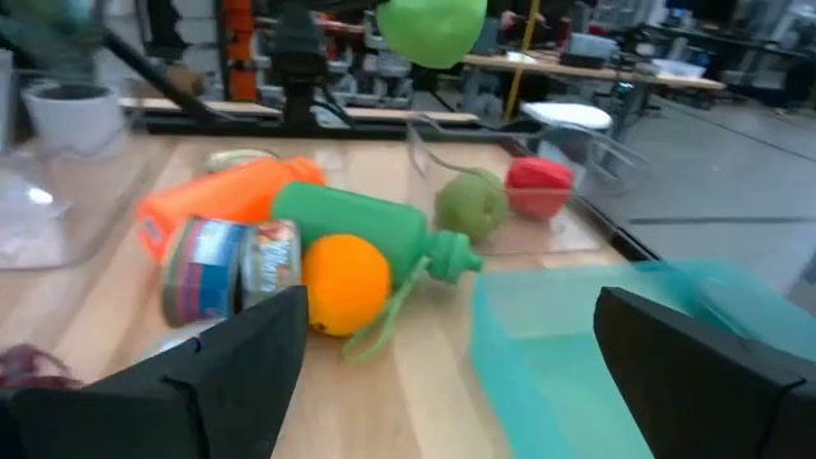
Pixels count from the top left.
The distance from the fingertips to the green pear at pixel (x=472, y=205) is 31.3 centimetres.
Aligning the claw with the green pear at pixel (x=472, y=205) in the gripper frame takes 5.1 centimetres right and 6.5 centimetres down.
